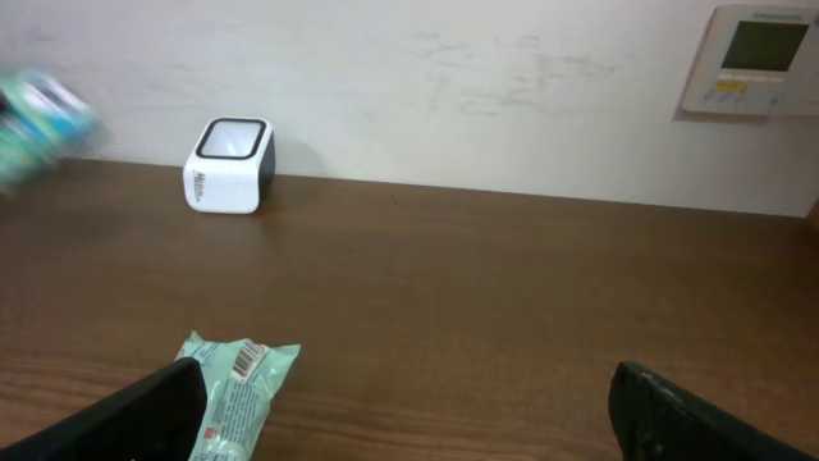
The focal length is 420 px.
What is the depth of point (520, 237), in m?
0.519
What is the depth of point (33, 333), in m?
0.328
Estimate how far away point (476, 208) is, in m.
0.582
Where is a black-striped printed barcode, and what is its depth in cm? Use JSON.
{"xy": [251, 351], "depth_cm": 26.8}
